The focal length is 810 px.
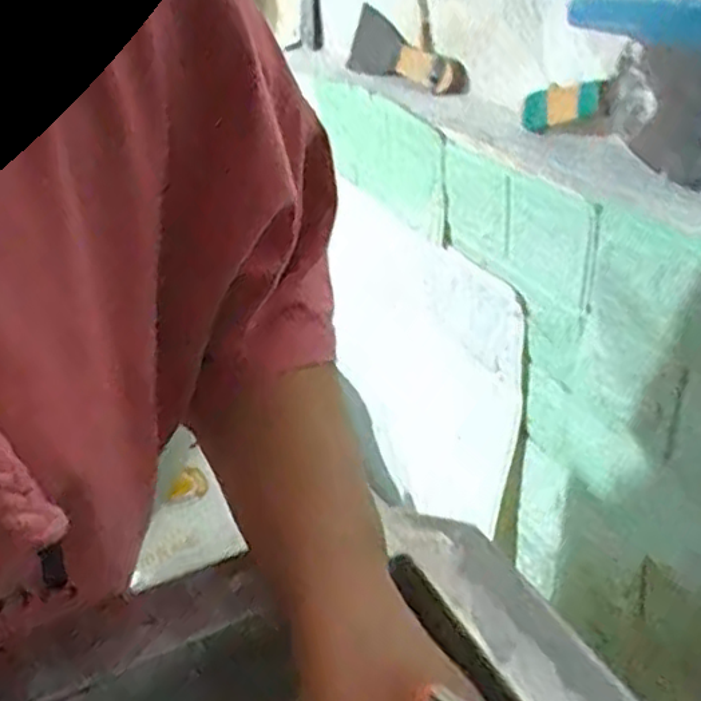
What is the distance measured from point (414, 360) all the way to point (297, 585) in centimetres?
52.7

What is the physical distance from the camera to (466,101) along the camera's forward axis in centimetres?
76.4

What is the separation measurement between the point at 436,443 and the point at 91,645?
0.522 m

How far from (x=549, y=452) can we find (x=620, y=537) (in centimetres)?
10.3

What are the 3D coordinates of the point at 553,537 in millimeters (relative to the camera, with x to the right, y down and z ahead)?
(173, 159, 692)

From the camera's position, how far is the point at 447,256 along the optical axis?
0.764 m

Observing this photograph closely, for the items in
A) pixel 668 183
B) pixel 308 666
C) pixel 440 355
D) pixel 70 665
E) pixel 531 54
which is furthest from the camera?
pixel 440 355

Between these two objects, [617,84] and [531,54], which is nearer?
[617,84]

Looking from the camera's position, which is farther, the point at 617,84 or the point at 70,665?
the point at 617,84

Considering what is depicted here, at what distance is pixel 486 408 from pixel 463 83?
317 millimetres

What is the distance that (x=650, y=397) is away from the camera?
0.551m

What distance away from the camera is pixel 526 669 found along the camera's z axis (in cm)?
32.1

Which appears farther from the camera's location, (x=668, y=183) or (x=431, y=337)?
(x=431, y=337)

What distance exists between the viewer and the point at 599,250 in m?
0.559

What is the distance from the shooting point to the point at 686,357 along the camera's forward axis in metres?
0.531

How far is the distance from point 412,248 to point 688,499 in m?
0.379

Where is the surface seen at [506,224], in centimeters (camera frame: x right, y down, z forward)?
(12.7, -10.3, 66.5)

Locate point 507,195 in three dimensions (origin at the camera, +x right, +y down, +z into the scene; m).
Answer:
(0.127, -0.124, 0.656)

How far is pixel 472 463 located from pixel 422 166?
0.954ft

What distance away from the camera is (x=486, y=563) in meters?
0.372

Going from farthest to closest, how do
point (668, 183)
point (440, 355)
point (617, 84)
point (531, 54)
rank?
point (440, 355) → point (531, 54) → point (617, 84) → point (668, 183)

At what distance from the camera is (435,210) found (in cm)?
76.5

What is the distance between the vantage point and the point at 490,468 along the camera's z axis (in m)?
0.773
